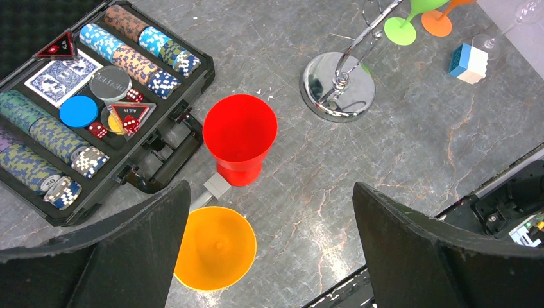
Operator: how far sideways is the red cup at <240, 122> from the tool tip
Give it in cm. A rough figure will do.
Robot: 4 cm to the left.
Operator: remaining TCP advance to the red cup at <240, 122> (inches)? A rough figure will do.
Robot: 7 in.
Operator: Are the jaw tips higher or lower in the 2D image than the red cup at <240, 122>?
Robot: Lower.
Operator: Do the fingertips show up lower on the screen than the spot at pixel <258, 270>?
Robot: No.
